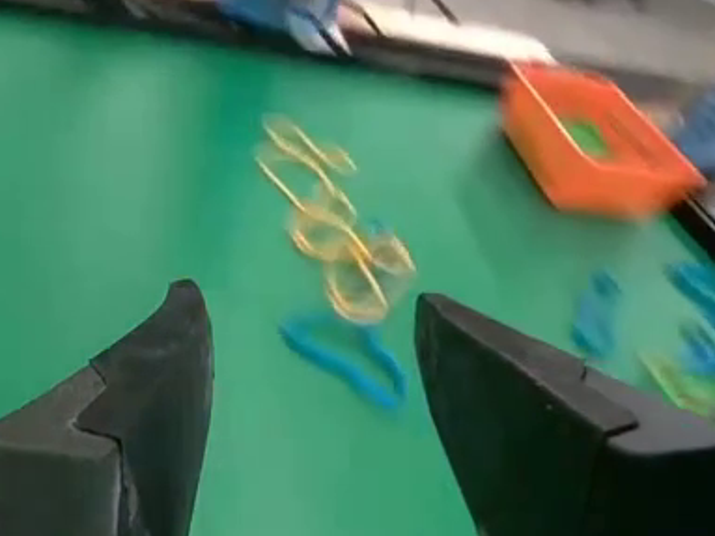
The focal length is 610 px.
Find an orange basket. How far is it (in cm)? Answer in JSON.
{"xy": [630, 180], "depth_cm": 46.0}
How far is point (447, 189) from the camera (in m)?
0.474
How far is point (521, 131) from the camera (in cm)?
52.6
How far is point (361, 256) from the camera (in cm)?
38.8
